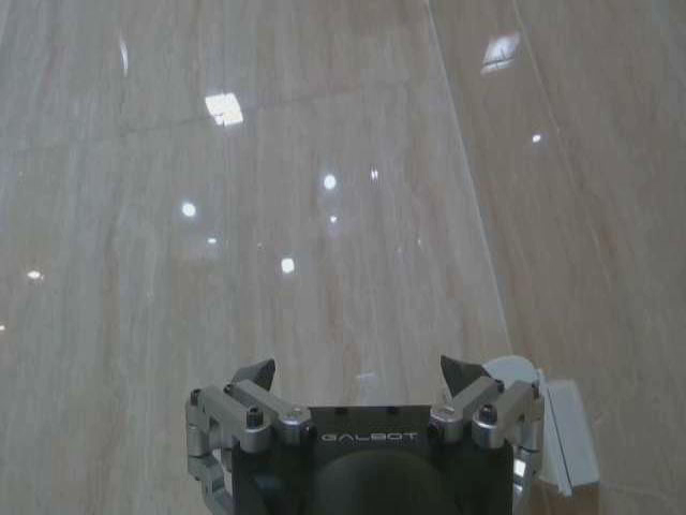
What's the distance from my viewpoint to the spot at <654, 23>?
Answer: Somewhere near 25.7 centimeters.
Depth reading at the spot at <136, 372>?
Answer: Maybe 55.2 centimeters.
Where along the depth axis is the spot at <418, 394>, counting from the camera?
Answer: Roughly 48.7 centimeters.
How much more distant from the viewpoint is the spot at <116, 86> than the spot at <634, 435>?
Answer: Depth difference is 43.9 centimeters.
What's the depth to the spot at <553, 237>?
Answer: The depth is 41.0 centimeters.
